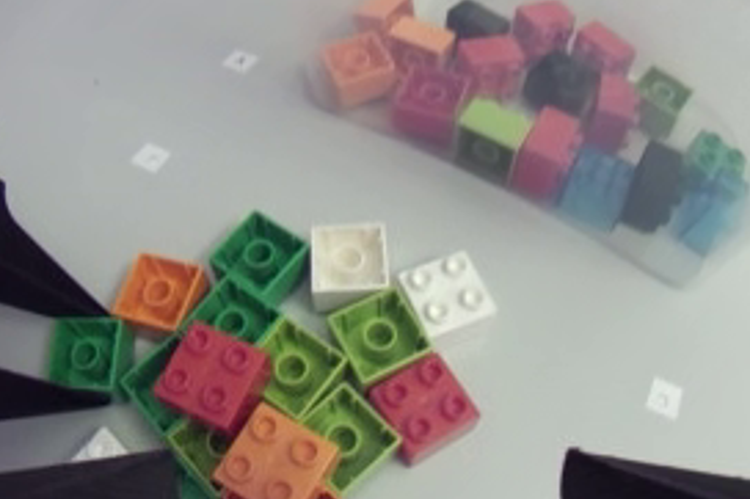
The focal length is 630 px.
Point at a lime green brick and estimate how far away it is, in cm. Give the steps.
Pixel: (343, 420)
Edge pixels: (314, 408), (374, 468)
Size in the image = sqrt((374 - 314)^2 + (468 - 408)^2) = 85 px
Real size ≈ 3.3 cm
Depth = focal length * real size / size in the image = 630 * 3.3 / 85 = 24.5 cm
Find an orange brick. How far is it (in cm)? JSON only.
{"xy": [166, 282], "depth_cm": 25.5}
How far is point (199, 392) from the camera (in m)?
0.211
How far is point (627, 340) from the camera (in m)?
0.270
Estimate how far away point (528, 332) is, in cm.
27.1
